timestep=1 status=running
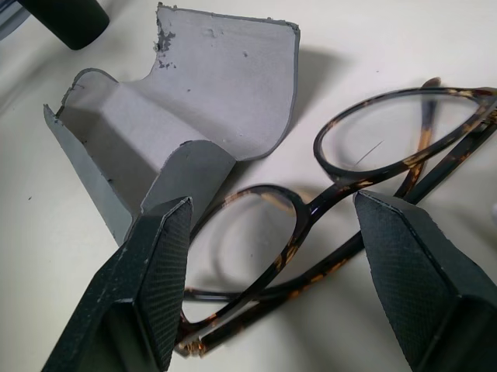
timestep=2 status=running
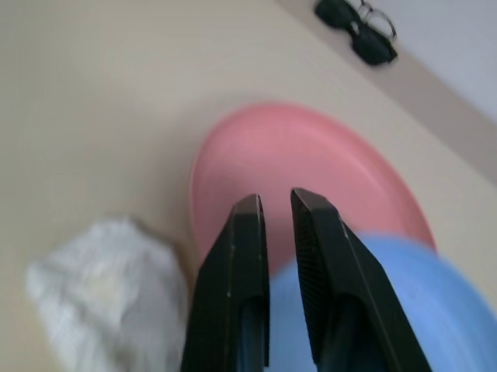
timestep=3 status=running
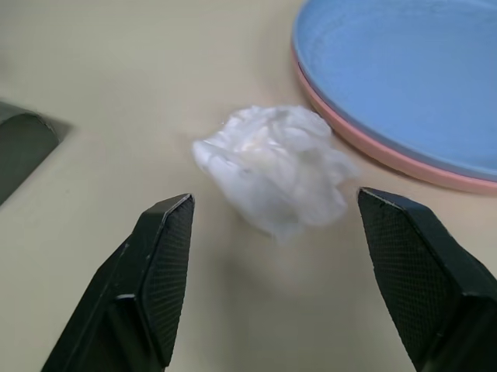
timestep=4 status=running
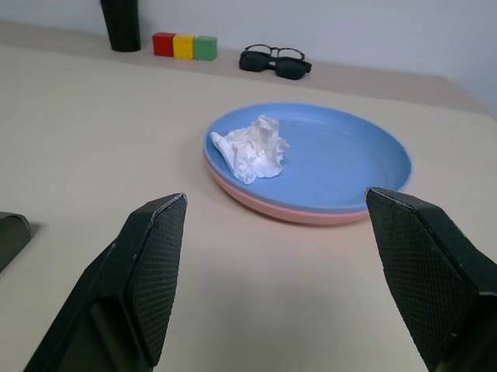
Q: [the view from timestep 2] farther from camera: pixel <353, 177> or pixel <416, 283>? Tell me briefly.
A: Pixel <353, 177> lies farther out.
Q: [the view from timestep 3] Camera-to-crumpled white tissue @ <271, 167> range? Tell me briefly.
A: Somewhere near 15.2 centimeters.
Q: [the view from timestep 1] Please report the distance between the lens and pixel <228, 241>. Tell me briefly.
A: 13.4 centimeters, roughly.
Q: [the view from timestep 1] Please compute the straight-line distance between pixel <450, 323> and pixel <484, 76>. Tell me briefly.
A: Around 10.7 centimeters, point to point.
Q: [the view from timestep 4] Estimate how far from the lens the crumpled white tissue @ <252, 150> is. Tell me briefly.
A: The camera is 28.8 centimeters from the crumpled white tissue @ <252, 150>.
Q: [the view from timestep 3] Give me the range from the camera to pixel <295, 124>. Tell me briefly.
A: I'd say 15.5 centimeters.
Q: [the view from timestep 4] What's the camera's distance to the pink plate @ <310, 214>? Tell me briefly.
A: It's roughly 22.5 centimeters from the lens.
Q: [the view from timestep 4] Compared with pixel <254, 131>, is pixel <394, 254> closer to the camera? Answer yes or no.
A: Yes.
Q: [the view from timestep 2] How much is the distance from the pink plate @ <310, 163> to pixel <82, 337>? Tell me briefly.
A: Roughly 20.0 centimeters in a straight line.
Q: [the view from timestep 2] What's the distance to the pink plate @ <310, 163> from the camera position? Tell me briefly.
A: Looks like 26.1 centimeters.
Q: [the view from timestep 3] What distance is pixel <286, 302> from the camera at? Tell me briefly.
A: 12.4 centimeters, roughly.
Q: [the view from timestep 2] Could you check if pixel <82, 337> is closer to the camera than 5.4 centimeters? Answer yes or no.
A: No.
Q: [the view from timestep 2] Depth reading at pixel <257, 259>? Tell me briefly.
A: Somewhere near 6.3 centimeters.
